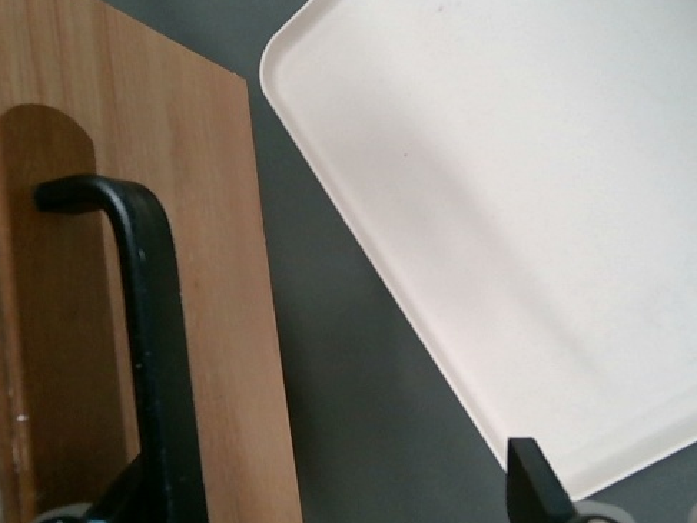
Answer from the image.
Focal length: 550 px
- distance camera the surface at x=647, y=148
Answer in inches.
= 12.7
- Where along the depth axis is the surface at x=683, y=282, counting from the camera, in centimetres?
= 31.5
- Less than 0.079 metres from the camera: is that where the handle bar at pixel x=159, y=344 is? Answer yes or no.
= No
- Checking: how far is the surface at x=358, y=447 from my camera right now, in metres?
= 0.406
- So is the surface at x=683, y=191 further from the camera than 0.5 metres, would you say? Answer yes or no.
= No
